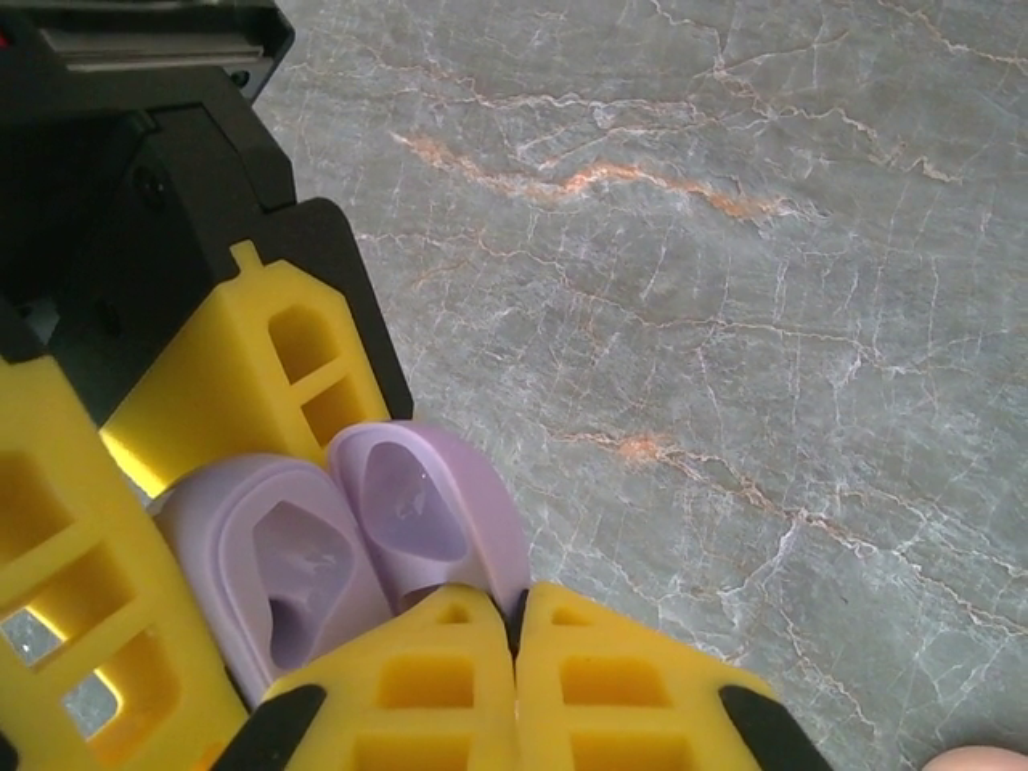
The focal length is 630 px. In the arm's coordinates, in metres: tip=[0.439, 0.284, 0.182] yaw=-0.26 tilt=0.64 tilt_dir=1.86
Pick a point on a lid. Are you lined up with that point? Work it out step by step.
Lid: at (426, 498)
Where the gripper would land if it went straight down: (674, 503)
Gap right in the picture ≈ -0.008 m
Gap up in the picture ≈ 0.019 m
Picture right, in the arm's axes = (cos(yaw), sin(yaw)) = (cos(-0.26), sin(-0.26)) = (0.966, -0.257)
Picture up, in the arm's axes = (-sin(yaw), cos(yaw)) = (0.257, 0.966)
Move = gap right × picture right + gap up × picture up = -0.008 × (0.966, -0.257) + 0.019 × (0.257, 0.966) = (-0.003, 0.020) m
New position = tip + move = (0.439, 0.284) + (-0.003, 0.020) = (0.436, 0.304) m
Distance to move = √((-0.003)² + 0.020²) = 0.02022 m
Lined up (within 0.02 m)? 0.02022 ≥ 0.02, so no
